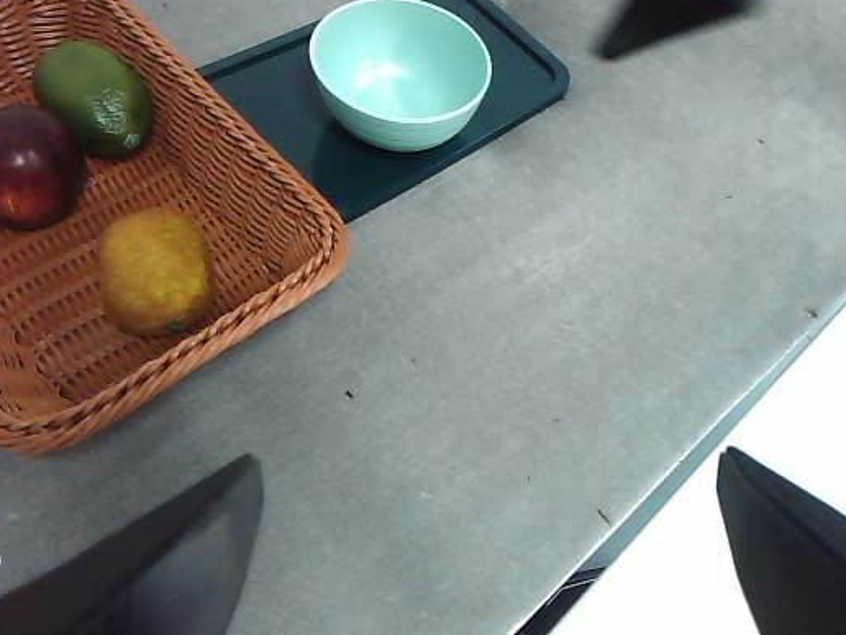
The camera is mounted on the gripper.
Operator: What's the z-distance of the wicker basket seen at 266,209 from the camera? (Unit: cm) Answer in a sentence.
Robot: The camera is separated from the wicker basket seen at 266,209 by 43.3 cm.
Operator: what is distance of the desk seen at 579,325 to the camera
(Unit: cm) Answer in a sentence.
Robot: The camera is separated from the desk seen at 579,325 by 47.8 cm.
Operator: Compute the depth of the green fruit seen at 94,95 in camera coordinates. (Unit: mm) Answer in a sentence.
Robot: From the lens, the green fruit seen at 94,95 is about 430 mm away.
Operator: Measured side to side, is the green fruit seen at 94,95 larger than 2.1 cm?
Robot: Yes.
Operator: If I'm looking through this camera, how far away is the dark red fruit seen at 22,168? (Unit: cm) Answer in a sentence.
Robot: The dark red fruit seen at 22,168 sits 39.6 cm from the camera.
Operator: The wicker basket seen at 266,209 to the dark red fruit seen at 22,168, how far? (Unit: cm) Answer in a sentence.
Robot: The estimated distance from the dark red fruit seen at 22,168 to the wicker basket seen at 266,209 is 12.5 cm.
